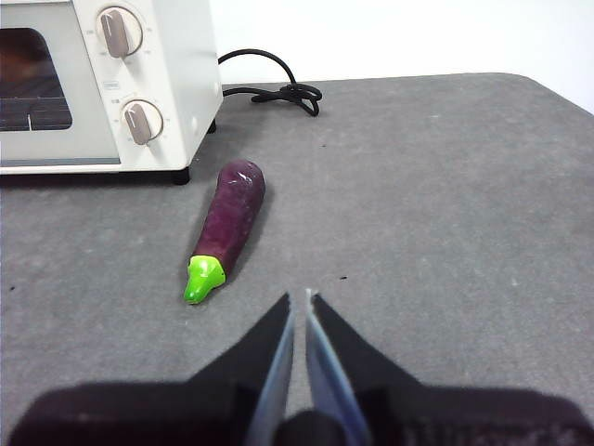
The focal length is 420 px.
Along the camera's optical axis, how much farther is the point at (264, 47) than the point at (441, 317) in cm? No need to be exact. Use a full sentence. The distance from the camera to the point at (264, 47) exceeds that to the point at (441, 317) by 44 cm.
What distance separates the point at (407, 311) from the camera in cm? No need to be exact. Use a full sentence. From the lens, the point at (407, 311) is about 29 cm away.
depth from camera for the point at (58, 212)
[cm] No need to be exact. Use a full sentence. The point at (58, 212) has a depth from the camera of 40 cm.
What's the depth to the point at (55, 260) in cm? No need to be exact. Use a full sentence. The distance from the camera to the point at (55, 260) is 34 cm.
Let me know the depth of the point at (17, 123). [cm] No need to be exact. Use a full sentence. Relative to the camera, the point at (17, 123) sits at a depth of 39 cm.
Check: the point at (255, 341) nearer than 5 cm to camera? no
